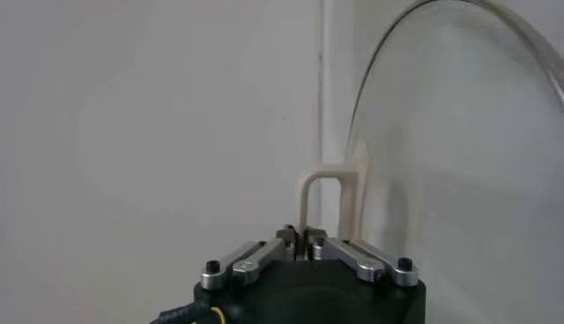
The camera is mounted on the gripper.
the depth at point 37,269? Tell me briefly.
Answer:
The range from the camera to point 37,269 is 54.3 centimetres.
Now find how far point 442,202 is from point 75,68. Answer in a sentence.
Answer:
Point 442,202 lies at a distance from point 75,68 of about 57.8 centimetres.
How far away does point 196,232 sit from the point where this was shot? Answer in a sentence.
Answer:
The distance from the camera to point 196,232 comes out to 54.9 centimetres.
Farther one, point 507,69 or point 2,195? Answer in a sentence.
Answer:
Of point 507,69 and point 2,195, the more remote from the camera is point 2,195.
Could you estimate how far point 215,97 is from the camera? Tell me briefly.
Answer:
Point 215,97 is at a depth of 51.0 centimetres.
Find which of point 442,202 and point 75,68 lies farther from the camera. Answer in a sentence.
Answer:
Comparing point 442,202 with point 75,68, the object at greater depth is point 75,68.
